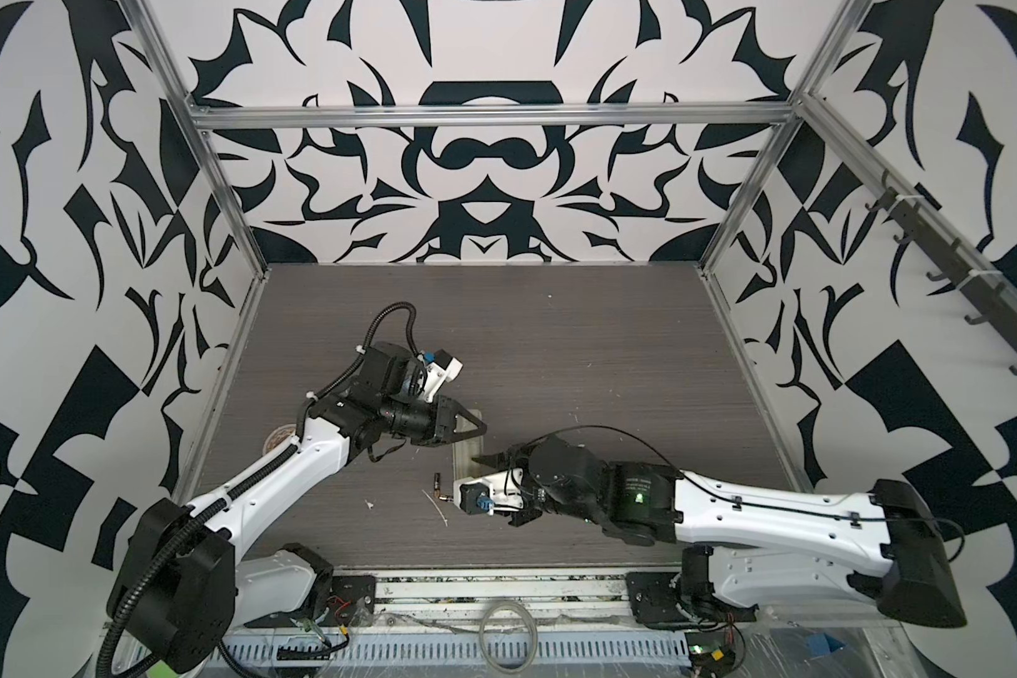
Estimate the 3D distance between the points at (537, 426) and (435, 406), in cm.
32.8
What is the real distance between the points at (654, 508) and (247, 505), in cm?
41.9
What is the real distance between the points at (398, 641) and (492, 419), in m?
0.403
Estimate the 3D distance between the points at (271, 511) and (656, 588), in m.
0.619
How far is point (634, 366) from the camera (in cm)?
104.7
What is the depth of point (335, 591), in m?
0.756
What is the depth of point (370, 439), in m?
0.619
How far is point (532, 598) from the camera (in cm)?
76.6
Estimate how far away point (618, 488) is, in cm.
55.3
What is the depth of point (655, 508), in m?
0.512
